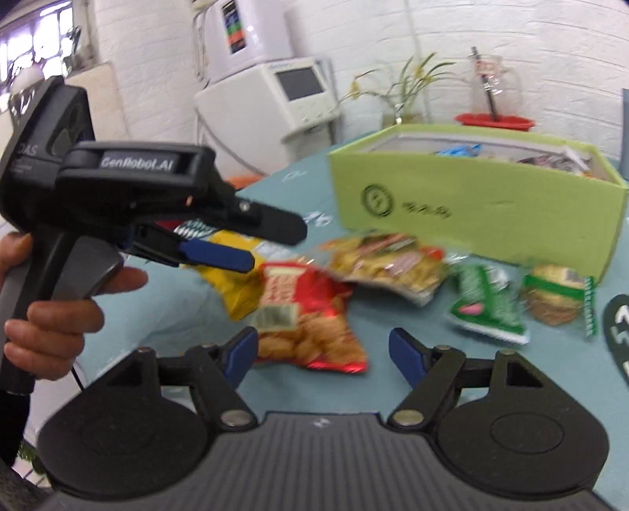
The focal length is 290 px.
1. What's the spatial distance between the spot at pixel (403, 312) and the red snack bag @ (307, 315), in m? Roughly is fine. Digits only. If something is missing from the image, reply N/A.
0.07
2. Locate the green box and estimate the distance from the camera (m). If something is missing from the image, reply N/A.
(472, 208), 0.22 meters
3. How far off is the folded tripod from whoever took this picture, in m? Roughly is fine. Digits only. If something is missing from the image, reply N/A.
N/A
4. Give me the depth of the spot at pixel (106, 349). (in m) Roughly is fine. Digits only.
0.24
